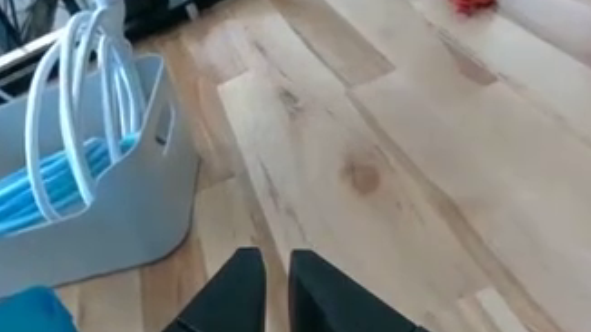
1. How far back from the lens is pixel (410, 300) in cm?
29.1 centimeters
2. Of pixel (236, 244) and pixel (290, 13), which is a longer way from the camera?
pixel (290, 13)
3. Check whether the distance from the camera to pixel (174, 202) exceeds 59 centimeters. Write 1 for yes and 0 for no.
0
4. Need to know the nearer one: pixel (38, 216) or pixel (403, 292).
pixel (403, 292)
5. Depth to pixel (474, 175), please. I need it in cm.
34.4 centimeters
